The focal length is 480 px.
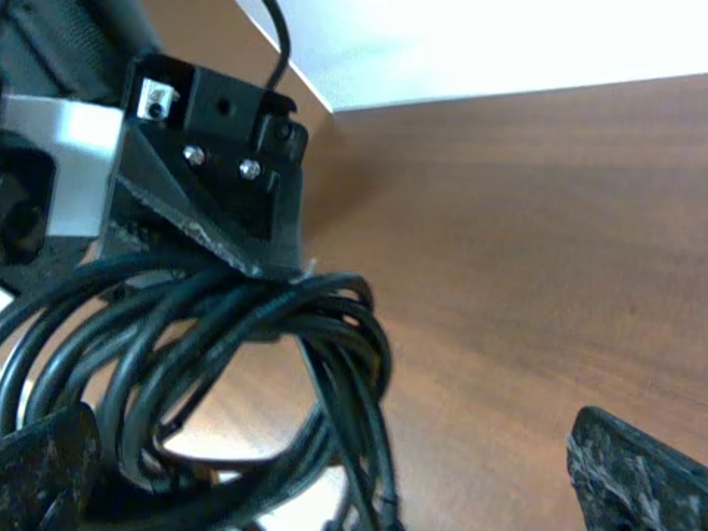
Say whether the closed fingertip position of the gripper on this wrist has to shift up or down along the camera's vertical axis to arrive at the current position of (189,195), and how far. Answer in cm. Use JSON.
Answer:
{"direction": "up", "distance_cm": 5.6}

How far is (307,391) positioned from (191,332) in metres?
0.564

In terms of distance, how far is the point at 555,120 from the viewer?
0.683 metres

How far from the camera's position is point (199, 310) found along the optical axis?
13.2cm

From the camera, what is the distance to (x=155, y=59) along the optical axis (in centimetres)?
16.9

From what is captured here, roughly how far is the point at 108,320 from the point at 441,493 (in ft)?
1.419

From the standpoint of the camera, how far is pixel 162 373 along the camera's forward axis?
123mm

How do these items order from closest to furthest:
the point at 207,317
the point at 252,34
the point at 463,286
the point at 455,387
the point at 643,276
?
the point at 207,317 < the point at 643,276 < the point at 455,387 < the point at 463,286 < the point at 252,34

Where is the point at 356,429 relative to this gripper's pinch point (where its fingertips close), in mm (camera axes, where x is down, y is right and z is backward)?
(22, 5, -69)

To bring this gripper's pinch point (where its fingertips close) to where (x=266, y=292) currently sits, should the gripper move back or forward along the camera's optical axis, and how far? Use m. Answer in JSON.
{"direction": "forward", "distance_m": 0.040}

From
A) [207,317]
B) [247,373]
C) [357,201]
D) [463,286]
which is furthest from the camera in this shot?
[357,201]

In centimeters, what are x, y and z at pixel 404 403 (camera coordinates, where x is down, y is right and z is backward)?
(16.1, 5.9, -56.2)

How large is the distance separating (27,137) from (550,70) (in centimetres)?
71.2

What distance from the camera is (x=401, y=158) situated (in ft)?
2.819

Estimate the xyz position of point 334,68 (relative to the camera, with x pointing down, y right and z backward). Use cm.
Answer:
(-41.3, -4.2, -100.0)

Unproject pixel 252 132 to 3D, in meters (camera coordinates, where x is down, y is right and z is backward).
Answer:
(-0.055, -0.041, -0.194)

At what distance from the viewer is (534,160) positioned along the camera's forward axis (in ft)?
2.171

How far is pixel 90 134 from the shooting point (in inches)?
7.05

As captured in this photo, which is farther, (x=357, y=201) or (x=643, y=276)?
(x=357, y=201)

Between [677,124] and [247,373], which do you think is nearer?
[677,124]

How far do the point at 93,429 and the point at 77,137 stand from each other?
127 mm

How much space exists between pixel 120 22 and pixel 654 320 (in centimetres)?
48.2

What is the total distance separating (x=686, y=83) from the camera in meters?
0.585

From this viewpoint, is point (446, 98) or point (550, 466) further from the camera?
point (446, 98)

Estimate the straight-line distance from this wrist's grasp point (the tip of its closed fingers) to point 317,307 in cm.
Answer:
5.2

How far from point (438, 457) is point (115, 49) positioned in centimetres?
45.8

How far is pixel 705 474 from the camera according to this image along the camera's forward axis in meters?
0.069
